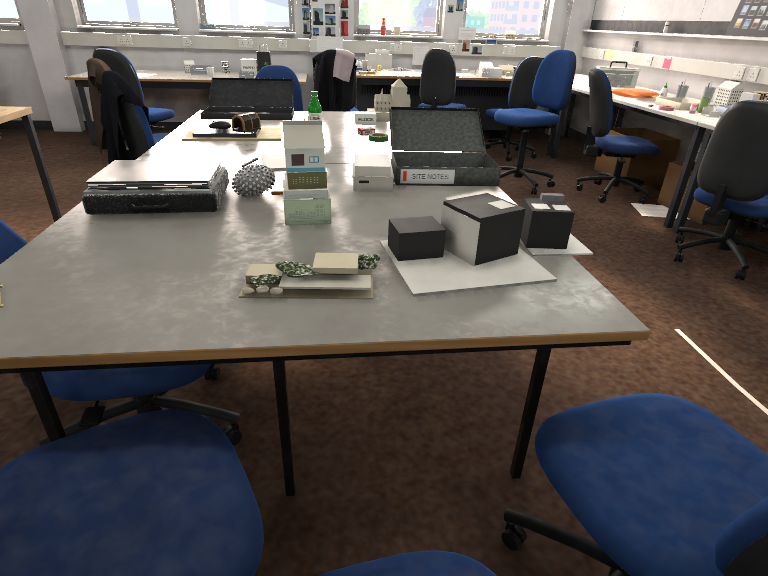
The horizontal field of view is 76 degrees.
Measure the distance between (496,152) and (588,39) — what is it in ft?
6.281

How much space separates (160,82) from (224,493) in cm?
507.6

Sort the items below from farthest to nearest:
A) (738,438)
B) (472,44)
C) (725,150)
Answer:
1. (472,44)
2. (725,150)
3. (738,438)

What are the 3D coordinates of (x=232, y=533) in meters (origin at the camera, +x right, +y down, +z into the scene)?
(-0.239, 0.388, 0.769)

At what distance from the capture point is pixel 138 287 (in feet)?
3.535

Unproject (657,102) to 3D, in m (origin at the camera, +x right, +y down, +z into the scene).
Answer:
(2.081, -1.411, 3.704)

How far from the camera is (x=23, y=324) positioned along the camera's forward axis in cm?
93.8

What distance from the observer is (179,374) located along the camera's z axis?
1319 millimetres

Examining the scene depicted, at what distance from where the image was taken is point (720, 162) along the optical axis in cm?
263.5

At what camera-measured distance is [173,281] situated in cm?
110.6

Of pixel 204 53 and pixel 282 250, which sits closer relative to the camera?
pixel 282 250

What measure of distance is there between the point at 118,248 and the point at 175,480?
2.213ft

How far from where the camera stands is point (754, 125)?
8.037ft

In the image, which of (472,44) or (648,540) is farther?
(472,44)

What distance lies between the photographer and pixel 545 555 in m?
1.296

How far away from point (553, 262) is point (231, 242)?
84.9 cm

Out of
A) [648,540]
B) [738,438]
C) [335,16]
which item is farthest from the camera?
[335,16]

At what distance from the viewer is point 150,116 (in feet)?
13.817

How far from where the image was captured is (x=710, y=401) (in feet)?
6.083

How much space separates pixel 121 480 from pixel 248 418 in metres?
0.865

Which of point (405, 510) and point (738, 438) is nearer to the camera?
point (738, 438)

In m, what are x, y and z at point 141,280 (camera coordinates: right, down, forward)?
(-0.551, -0.017, 1.106)

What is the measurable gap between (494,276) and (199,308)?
2.185ft
